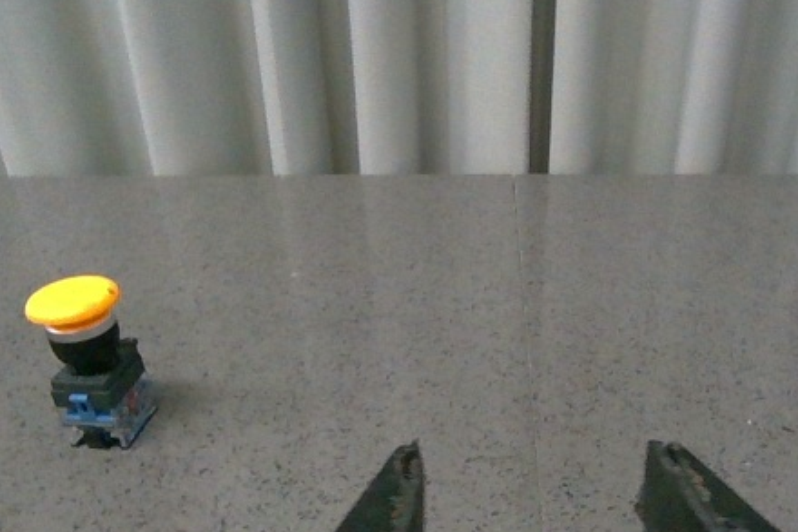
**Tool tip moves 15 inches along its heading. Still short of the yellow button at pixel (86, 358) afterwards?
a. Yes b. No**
b. No

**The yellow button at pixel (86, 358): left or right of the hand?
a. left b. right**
a. left

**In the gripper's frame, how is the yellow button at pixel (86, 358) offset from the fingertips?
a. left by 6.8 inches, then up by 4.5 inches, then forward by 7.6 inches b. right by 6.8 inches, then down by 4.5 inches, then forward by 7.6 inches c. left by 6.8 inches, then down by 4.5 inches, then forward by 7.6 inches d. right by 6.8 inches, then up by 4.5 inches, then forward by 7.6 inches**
c. left by 6.8 inches, then down by 4.5 inches, then forward by 7.6 inches

